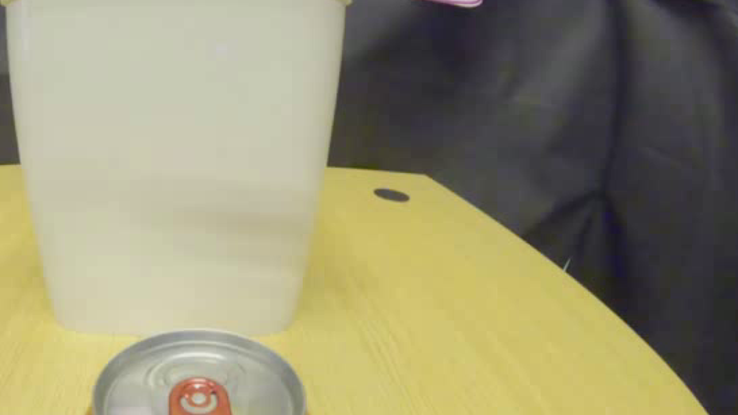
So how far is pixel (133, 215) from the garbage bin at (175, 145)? 5.5 centimeters
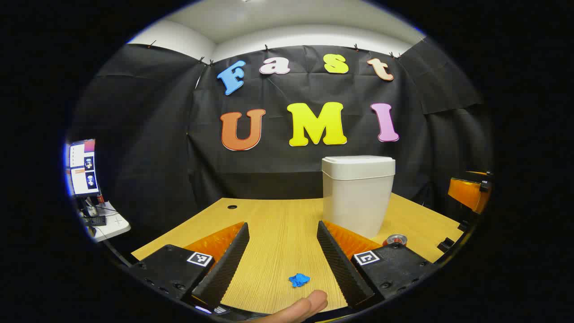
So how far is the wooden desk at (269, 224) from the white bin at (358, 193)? 34.7 centimeters
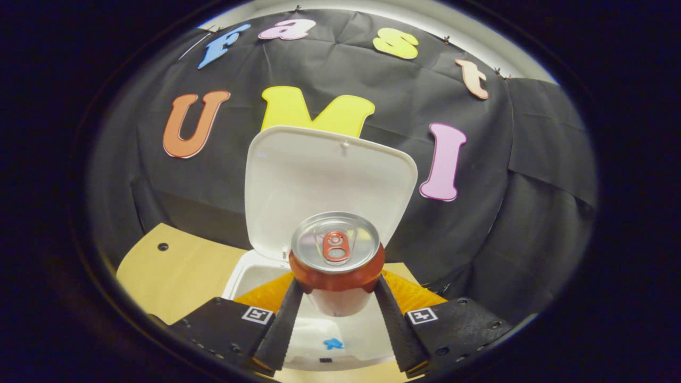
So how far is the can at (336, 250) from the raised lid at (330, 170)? 9.9 centimeters
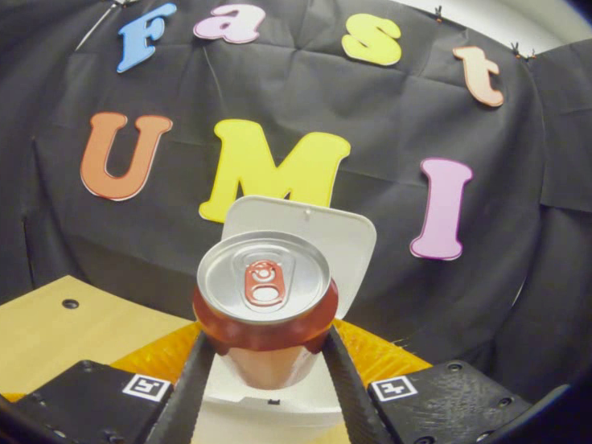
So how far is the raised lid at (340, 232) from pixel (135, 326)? 63.1 centimeters
